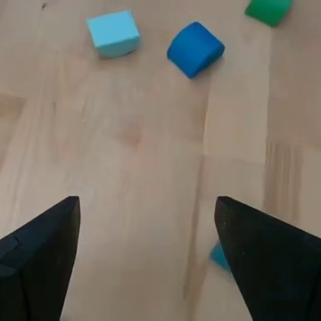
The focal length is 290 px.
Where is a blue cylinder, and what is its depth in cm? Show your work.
Position in the image: (196, 48)
Opposite edges: (177, 33), (209, 64)
Span in the image = √((209 - 177)² + (64 - 33)²) = 45 px
True span ≈ 3.4 cm
Depth = focal length · true span / span in the image = 290 · 3.4 / 45 = 21.9 cm
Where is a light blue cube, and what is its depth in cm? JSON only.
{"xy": [114, 33], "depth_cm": 22.5}
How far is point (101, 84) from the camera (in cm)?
22.9
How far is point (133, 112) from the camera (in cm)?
22.1
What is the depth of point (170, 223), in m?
0.196
